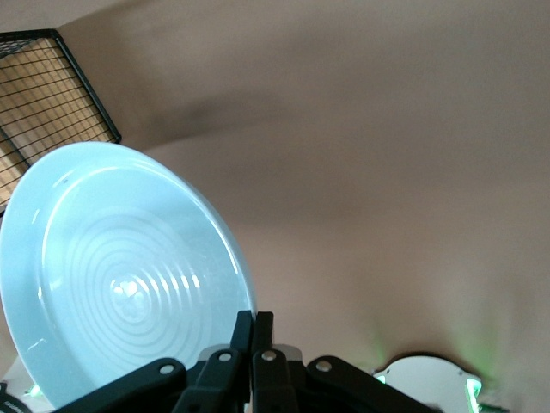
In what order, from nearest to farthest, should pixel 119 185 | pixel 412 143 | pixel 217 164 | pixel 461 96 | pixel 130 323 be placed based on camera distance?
pixel 119 185, pixel 130 323, pixel 461 96, pixel 412 143, pixel 217 164

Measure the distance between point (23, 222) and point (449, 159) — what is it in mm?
423

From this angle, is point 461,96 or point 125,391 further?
point 461,96

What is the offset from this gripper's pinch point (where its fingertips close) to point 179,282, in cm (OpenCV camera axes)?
(-4.3, -1.9, 1.7)

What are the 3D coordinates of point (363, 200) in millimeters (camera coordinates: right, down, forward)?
(121, -11, 463)

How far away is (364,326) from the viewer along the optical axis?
0.603m

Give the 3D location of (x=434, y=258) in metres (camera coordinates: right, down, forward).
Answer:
(0.233, 0.075, 0.489)

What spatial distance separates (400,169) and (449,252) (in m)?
0.154

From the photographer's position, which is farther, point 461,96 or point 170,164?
point 170,164

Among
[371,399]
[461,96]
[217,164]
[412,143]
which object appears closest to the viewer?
[371,399]

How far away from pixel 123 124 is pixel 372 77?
347mm

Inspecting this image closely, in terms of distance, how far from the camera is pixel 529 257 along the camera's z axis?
1.494 ft

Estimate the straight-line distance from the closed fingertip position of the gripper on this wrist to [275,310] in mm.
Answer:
486

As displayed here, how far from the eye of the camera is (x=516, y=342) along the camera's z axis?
1.793 feet

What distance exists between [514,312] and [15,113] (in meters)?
0.725

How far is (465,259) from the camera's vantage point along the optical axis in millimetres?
479

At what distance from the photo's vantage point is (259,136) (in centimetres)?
44.4

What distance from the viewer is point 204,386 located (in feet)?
0.314

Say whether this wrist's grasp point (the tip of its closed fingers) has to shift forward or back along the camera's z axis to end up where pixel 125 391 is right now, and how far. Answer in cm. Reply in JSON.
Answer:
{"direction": "back", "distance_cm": 6.6}

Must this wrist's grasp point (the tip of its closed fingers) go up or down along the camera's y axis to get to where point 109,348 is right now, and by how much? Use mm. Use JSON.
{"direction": "down", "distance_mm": 28}

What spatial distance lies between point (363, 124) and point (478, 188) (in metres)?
0.168

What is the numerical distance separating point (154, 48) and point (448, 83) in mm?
348

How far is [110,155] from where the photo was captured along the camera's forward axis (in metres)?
0.162

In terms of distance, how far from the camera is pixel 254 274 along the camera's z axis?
0.590 metres

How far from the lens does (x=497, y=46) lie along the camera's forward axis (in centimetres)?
33.4

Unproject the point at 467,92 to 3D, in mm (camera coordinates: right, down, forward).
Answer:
(209, -127, 362)

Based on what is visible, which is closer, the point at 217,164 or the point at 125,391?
the point at 125,391
